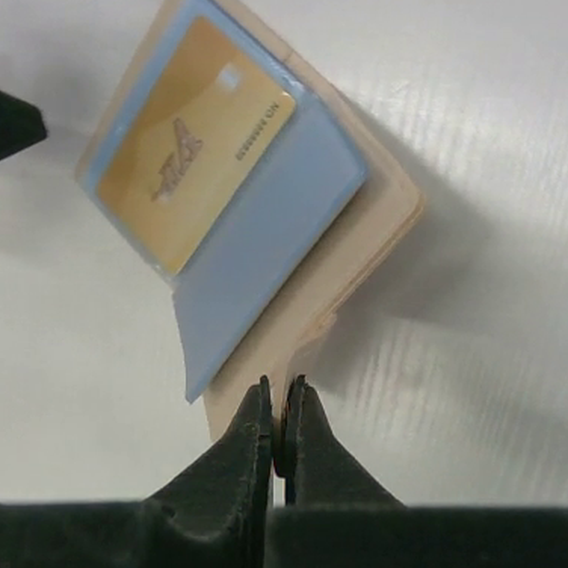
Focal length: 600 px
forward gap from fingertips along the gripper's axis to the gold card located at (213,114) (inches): 4.6
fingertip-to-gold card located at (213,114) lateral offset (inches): left by 1.1
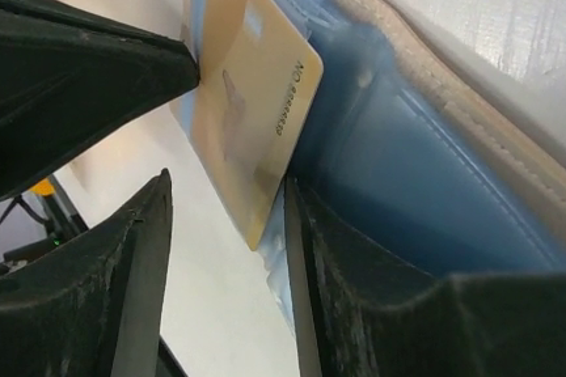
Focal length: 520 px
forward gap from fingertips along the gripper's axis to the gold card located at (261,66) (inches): 0.7
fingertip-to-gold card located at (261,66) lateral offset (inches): right by 0.4
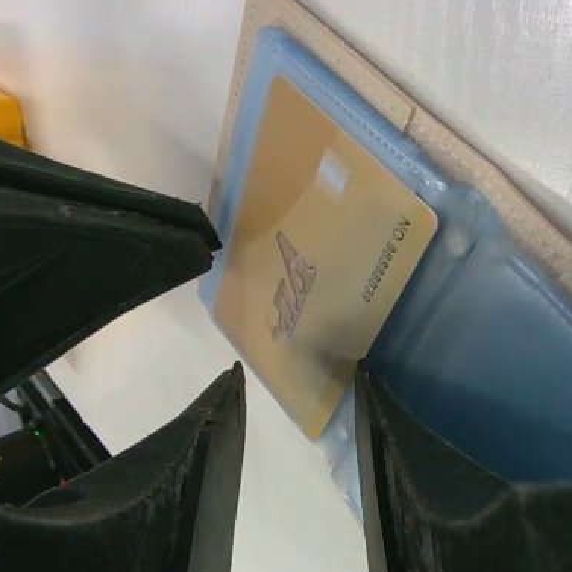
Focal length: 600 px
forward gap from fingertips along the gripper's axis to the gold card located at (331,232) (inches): 0.8
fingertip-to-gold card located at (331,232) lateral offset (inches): right by 0.3
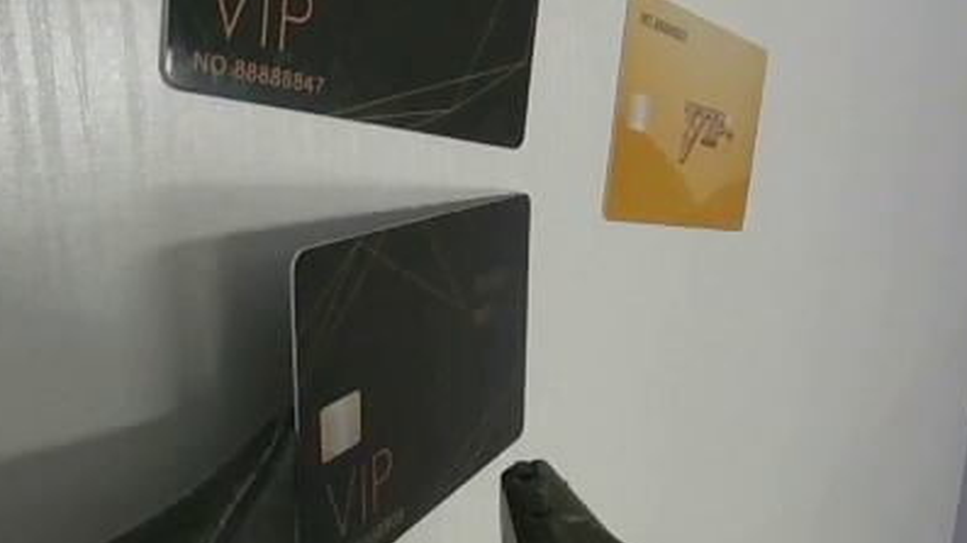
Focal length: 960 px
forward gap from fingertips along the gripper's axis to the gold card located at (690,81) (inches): 5.2
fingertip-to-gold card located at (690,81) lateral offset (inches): right by 2.6
